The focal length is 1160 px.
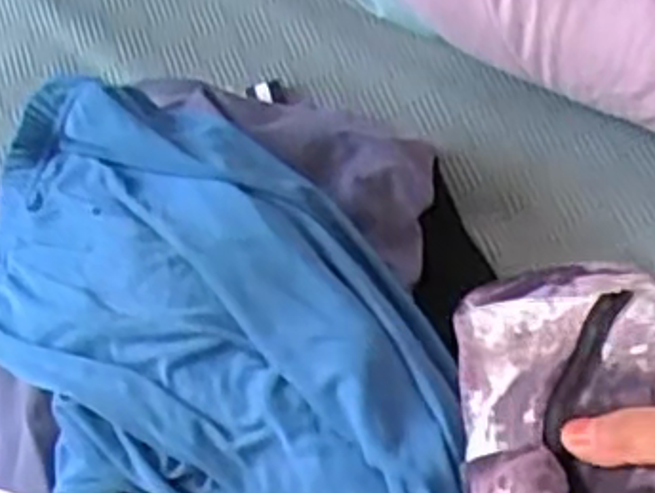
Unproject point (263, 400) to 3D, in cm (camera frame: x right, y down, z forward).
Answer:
(-3.5, 8.6, 64.8)

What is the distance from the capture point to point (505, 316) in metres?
0.54

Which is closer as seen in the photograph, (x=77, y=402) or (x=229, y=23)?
(x=77, y=402)

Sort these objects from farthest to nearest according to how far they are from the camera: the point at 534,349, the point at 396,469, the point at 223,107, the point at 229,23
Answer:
the point at 229,23 → the point at 223,107 → the point at 396,469 → the point at 534,349

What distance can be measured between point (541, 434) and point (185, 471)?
0.24m

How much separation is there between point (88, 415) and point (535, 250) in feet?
1.13

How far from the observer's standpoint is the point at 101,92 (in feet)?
2.36

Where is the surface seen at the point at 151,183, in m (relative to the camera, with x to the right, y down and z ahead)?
(-0.109, -0.039, 0.728)

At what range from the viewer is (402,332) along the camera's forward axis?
671 millimetres

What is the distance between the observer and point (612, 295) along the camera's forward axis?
50.6 centimetres

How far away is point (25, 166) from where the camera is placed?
2.463ft

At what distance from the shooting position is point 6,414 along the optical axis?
0.72m

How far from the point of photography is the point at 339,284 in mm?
676

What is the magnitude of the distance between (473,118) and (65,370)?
1.225 ft

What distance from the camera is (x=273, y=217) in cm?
69.3

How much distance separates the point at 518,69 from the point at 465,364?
325mm

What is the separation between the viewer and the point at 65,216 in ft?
2.38

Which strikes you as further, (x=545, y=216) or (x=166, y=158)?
(x=545, y=216)

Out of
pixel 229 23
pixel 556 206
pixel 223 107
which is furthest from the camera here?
pixel 229 23

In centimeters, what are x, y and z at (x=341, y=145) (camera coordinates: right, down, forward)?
(0.9, -6.5, 75.5)

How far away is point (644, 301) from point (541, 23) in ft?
1.12

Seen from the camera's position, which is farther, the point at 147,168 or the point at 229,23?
the point at 229,23

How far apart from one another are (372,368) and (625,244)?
0.28 meters
